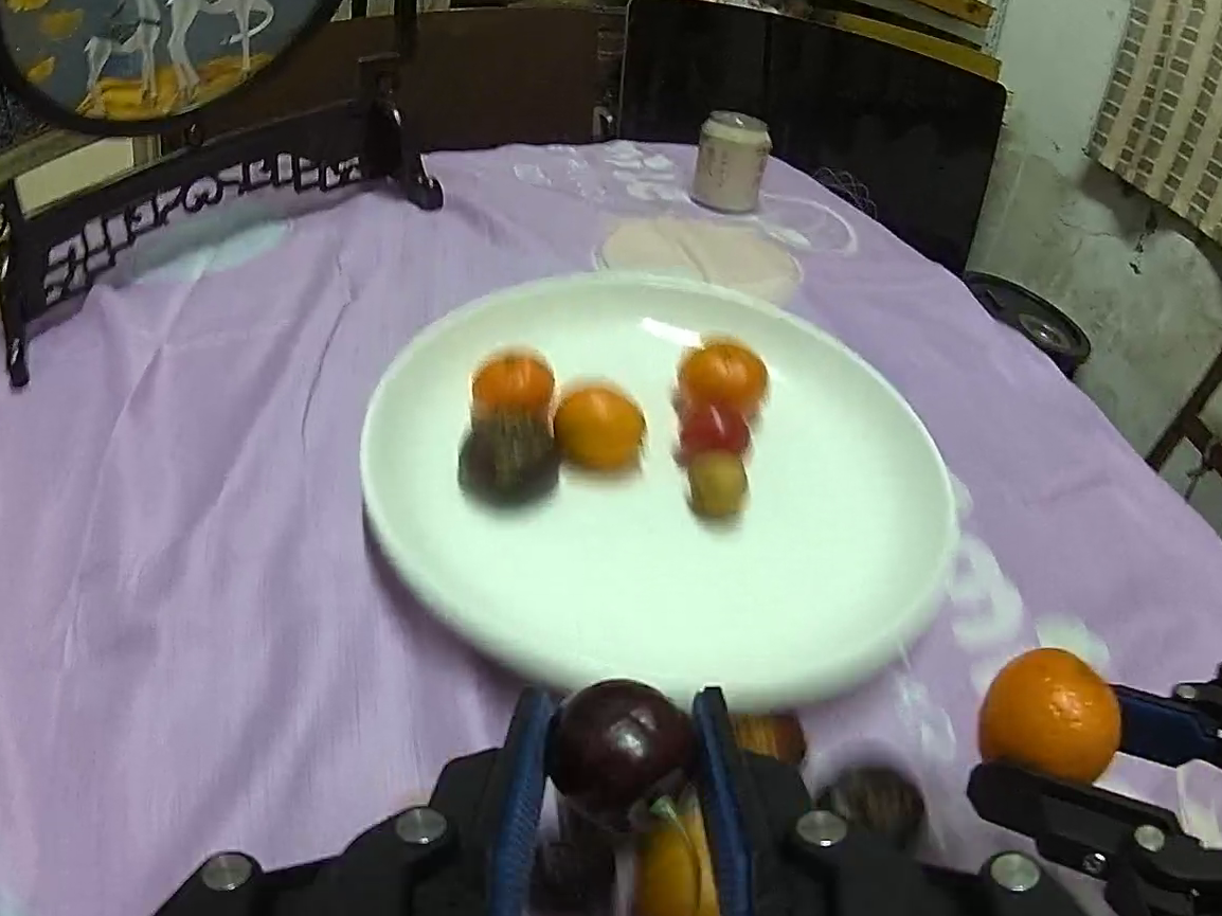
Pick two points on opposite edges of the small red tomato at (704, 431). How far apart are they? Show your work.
True span ≈ 3.0 cm
Edge pixels: (679, 435), (747, 426)
Span in the image = √((747 − 679)² + (435 − 426)²) = 69 px
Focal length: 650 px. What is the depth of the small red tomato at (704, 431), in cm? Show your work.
Distance = focal length × true span ÷ span in the image = 650 × 3.0 ÷ 69 = 28.3 cm
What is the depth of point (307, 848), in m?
0.166
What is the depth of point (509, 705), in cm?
21.0
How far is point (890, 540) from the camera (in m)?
0.267
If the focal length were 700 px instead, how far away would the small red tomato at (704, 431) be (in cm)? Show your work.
Distance = focal length × true span ÷ span in the image = 700 × 3.0 ÷ 69 = 30.4 cm
